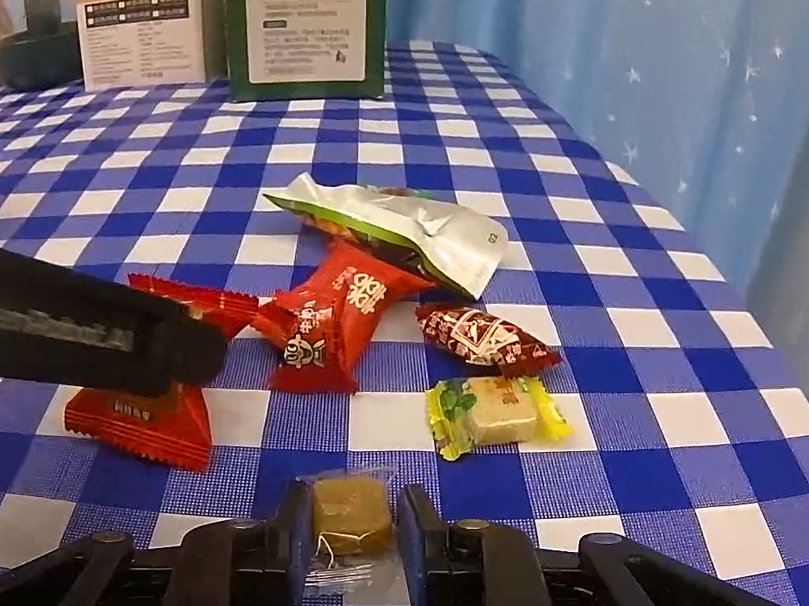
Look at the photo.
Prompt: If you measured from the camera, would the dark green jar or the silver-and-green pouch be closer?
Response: the silver-and-green pouch

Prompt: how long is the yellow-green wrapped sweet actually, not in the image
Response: approx. 1.8 inches

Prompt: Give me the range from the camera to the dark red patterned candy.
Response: approx. 8.5 inches

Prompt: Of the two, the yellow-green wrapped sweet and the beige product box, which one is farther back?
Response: the beige product box

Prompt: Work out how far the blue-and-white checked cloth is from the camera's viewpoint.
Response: approx. 14.8 inches

